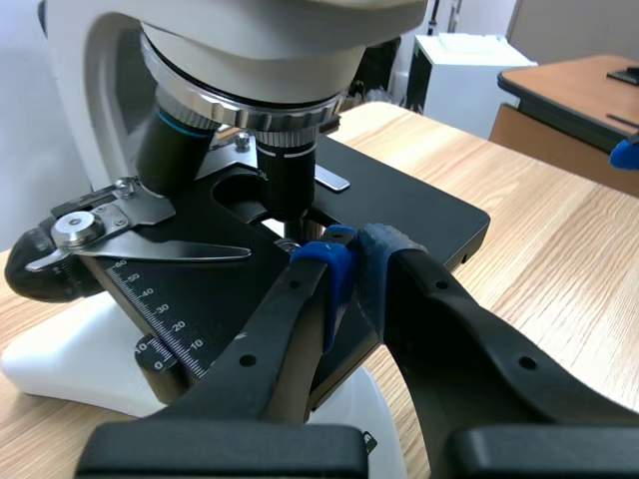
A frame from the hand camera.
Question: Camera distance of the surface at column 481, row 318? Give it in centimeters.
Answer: 8 centimeters.

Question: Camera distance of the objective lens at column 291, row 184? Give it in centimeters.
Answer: 15 centimeters.

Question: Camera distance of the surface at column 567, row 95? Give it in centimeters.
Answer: 81 centimeters.

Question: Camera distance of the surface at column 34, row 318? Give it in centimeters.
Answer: 35 centimeters.

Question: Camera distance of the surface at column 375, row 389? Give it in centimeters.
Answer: 24 centimeters.

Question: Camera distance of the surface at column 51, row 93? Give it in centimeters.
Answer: 119 centimeters.

